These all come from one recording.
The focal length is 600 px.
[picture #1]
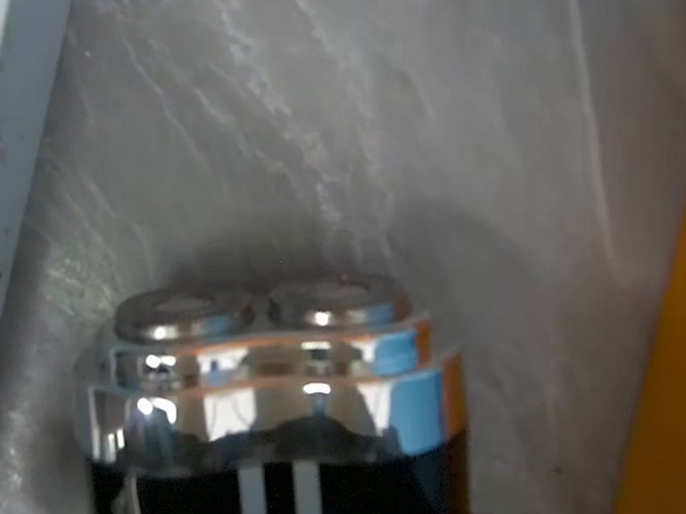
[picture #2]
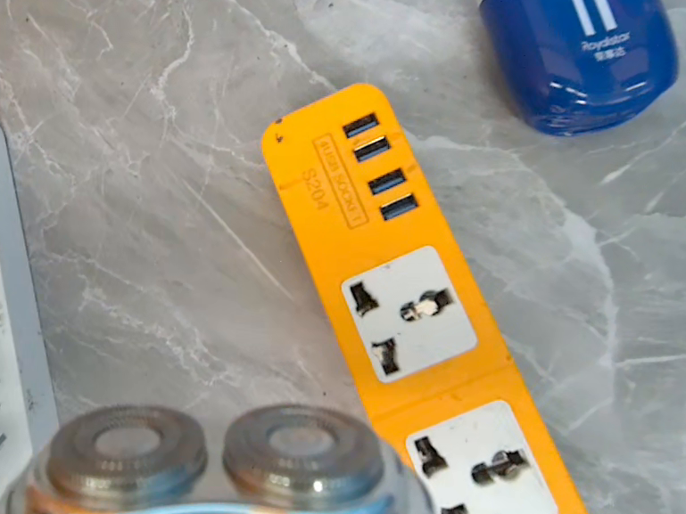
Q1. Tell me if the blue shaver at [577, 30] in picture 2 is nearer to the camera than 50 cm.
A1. yes

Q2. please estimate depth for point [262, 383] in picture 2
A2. Somewhere near 23.4 cm.

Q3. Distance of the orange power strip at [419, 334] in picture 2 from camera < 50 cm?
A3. yes

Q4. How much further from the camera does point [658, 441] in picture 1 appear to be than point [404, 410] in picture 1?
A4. Something like 3.4 cm.

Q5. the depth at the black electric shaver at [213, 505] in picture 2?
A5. Close to 6.5 cm.

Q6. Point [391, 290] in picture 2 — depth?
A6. About 21.0 cm from the camera.

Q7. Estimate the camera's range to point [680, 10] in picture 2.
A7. The depth is 26.2 cm.

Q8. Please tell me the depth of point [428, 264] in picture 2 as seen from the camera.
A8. About 21.2 cm.

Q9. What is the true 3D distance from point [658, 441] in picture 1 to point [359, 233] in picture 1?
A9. They're about 5.9 cm apart.

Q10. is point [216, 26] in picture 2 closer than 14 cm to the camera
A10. no

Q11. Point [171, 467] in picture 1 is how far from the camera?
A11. Looks like 7.6 cm.

